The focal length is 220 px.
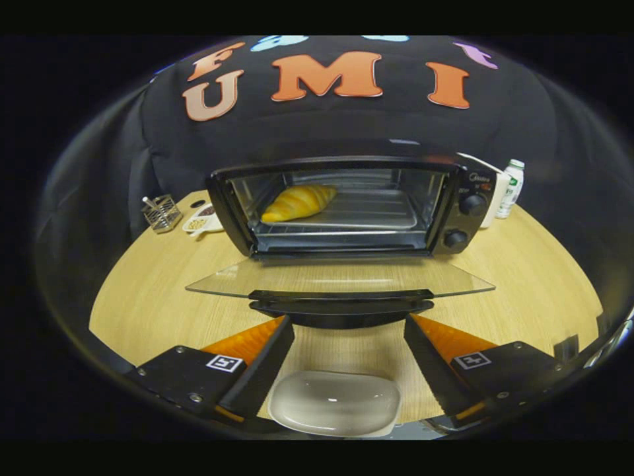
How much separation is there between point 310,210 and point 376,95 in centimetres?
60.3

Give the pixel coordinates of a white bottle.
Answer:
(510, 188)

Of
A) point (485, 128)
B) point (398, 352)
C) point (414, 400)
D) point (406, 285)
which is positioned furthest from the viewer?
point (485, 128)

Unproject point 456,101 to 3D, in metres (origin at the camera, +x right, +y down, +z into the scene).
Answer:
(0.472, -0.590, 0.504)

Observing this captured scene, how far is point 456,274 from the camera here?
285 mm

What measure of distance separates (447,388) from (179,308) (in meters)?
0.380

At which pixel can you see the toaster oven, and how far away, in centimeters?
[349,205], 36.9 centimeters

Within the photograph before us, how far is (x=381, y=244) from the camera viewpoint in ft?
1.026

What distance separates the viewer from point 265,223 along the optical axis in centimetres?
34.4

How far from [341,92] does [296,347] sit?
82.6 cm

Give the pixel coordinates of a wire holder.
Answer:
(162, 213)

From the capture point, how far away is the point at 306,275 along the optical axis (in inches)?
13.23

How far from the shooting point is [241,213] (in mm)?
309

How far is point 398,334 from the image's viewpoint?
8.87 inches

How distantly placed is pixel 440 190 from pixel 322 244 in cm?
19.5

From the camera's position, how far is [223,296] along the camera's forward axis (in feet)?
1.028

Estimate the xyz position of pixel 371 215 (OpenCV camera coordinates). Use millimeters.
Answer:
(85, -41, 332)

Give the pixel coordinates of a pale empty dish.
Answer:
(335, 403)

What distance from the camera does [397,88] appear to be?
53.2cm

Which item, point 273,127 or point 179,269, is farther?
point 273,127

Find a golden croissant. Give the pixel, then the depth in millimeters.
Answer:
(300, 201), 342 millimeters

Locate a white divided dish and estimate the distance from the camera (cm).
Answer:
(203,219), 55.4 cm

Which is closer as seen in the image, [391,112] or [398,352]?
[398,352]
